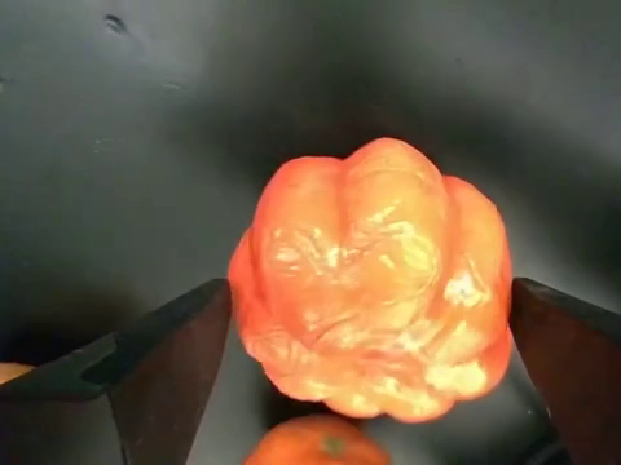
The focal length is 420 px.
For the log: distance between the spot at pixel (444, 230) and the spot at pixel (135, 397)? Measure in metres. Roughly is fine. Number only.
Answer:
0.07
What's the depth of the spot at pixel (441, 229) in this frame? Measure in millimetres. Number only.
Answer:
88
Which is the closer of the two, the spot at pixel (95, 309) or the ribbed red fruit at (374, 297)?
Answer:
ribbed red fruit at (374, 297)
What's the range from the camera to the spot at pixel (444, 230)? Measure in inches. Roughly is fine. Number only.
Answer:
3
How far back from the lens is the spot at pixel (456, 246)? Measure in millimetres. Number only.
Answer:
93
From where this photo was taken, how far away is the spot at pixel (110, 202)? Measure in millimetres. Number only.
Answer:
157
